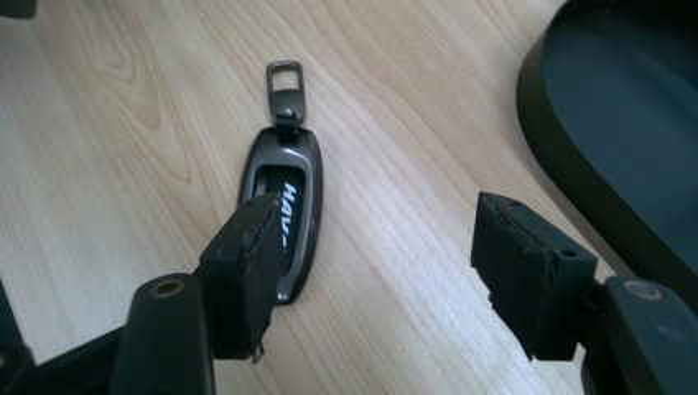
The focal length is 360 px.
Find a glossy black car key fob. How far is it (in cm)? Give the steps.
Position in the image: (283, 160)
Endpoints: (242, 182), (321, 182)
Size in the image = 321 − 242 = 79 px
Actual size ≈ 3.8 cm
Depth = focal length × actual size ÷ size in the image = 360 × 3.8 ÷ 79 = 17.3 cm
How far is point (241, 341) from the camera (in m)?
0.069
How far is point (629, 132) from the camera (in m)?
0.205
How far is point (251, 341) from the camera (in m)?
0.070
